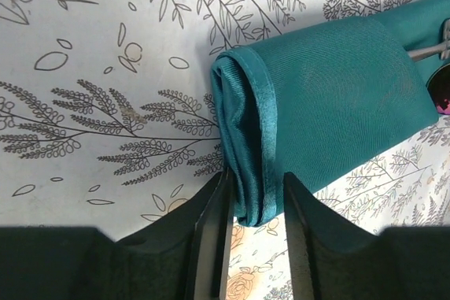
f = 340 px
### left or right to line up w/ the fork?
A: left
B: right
B: right

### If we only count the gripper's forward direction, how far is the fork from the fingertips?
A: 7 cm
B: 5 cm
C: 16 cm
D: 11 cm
D: 11 cm

